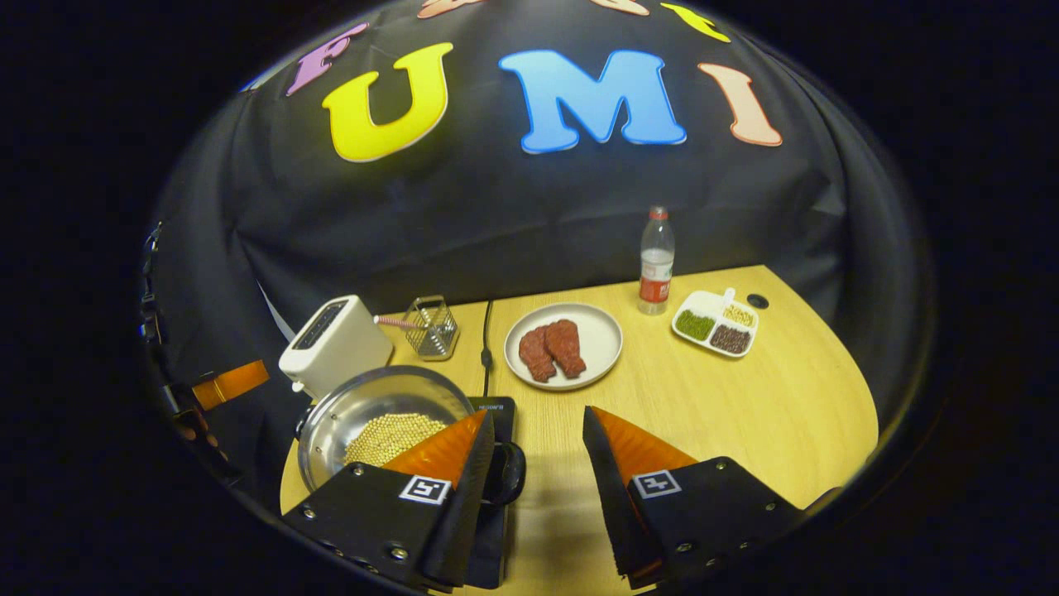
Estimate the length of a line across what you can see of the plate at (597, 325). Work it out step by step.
True size ≈ 21.0 cm
Opposite edges: (505, 346), (621, 346)
Apparent size = 621 - 505 = 116 px
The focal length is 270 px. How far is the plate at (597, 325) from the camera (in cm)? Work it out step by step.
Depth = focal length · true size / apparent size = 270 · 21.0 / 116 = 48.9 cm
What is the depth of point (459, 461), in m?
0.089
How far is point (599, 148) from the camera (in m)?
0.429
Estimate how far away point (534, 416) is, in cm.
37.5
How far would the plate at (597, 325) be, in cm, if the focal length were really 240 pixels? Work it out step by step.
Depth = focal length · true size / apparent size = 240 · 21.0 / 116 = 43.4 cm
